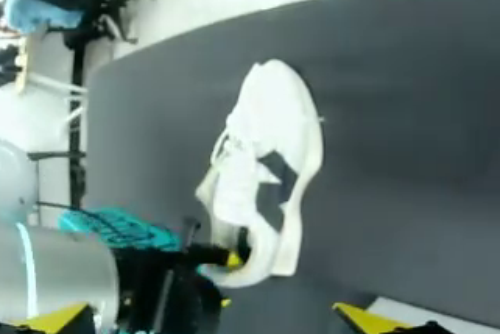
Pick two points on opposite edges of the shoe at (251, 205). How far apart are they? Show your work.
Actual span ≈ 28.4 cm
Edge pixels: (232, 287), (286, 65)
Span in the image = √((286 − 232)² + (287 − 65)²) = 228 px
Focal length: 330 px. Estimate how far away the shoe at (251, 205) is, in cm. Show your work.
Depth = focal length × actual span ÷ span in the image = 330 × 28.4 ÷ 228 = 41.1 cm
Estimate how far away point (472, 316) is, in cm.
25.2
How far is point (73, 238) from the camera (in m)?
0.238
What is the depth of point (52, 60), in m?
2.776
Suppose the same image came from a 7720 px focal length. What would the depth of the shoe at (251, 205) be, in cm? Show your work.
Depth = focal length × actual span ÷ span in the image = 7720 × 28.4 ÷ 228 = 961.6 cm
